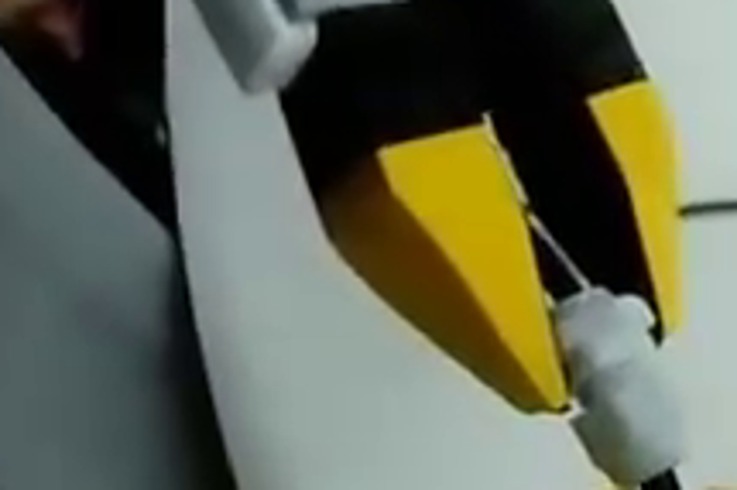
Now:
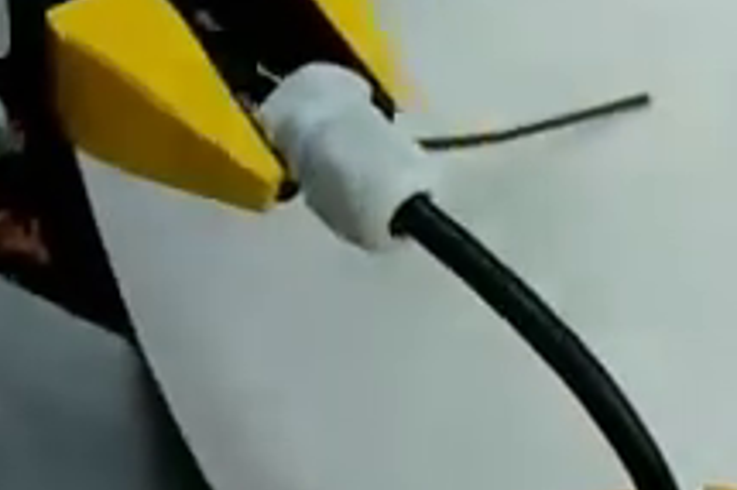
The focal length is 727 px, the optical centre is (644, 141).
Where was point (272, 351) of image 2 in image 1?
[316, 312]
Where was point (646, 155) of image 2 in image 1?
[722, 263]
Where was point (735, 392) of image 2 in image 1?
out of view
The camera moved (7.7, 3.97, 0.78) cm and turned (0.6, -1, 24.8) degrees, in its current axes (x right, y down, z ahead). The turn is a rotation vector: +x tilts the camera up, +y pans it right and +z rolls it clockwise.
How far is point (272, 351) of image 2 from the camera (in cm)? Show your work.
Match in image 1: (316, 312)
Lens distortion: too large to triangulate
Estimated depth ≈ 30.4 cm
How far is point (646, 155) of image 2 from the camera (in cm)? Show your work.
Match in image 1: (722, 263)
Lens distortion: small
Without the rotation = (722, 263) rotated by (-0.6, 1, -24.8) degrees = (780, 224)
Disparity in x = 780 - 646 = 134 px
Pixels from centre = 780 - 644 = 136 px
Depth = (focal length * move right - pixels from centre * move ahead) / disparity = (727 * 7.7 - 136 * 0.78) / 134 = (5597.9 - 106.08) / 134 = 5491.82 / 134 = 41.0 cm
